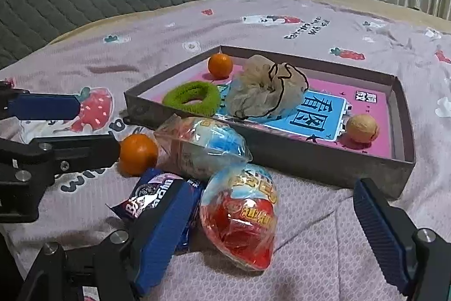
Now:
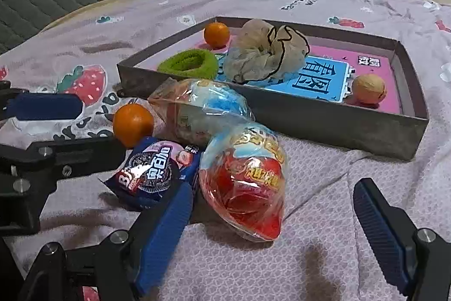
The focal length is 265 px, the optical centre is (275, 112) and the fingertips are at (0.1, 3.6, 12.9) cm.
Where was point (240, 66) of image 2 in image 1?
[241, 101]
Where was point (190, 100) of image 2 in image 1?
[193, 139]
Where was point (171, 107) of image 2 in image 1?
[175, 143]
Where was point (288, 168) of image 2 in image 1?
[280, 205]
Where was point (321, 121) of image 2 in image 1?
[314, 161]
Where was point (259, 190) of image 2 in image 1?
[252, 228]
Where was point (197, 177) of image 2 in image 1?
[198, 210]
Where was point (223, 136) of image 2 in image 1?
[222, 176]
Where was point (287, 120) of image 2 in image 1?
[282, 158]
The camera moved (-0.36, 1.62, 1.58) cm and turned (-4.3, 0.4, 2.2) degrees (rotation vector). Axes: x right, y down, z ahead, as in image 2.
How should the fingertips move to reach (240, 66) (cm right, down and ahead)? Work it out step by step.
In image 1: (241, 101)
Lens distortion: too large to triangulate
Depth ≈ 27.1 cm
Right of the camera = (x - centre x) × depth / focal length = (240 - 275) × 27.1 / 265 = -3.6 cm
Down from the camera = (y - centre y) × depth / focal length = (66 - 112) × 27.1 / 265 = -4.7 cm
From the fingertips = (right, down, depth) - fingertips = (-3.6, -4.7, 27.1) - (0.1, 3.6, 12.9) = (-3.7, -8.3, 14.2) cm
Would the fingertips close on that exact spot? no
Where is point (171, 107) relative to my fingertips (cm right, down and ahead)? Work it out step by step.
In image 1: (175, 143)
Lens distortion: too large to triangulate
Depth ≈ 17.9 cm
Right of the camera ≈ -7.4 cm
Down from the camera ≈ -0.3 cm
From the fingertips = (right, down, depth) - fingertips = (-7.4, -0.3, 17.9) - (0.1, 3.6, 12.9) = (-7.5, -3.9, 5.0) cm
Would the fingertips close on that exact spot? no
